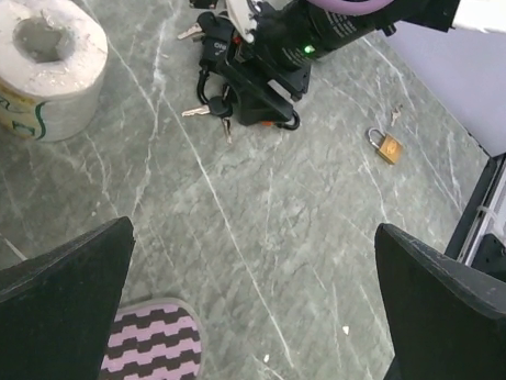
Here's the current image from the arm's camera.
Is the paper roll at <41, 48> positioned less than 0.22 m from the arm's fingertips?

Nope.

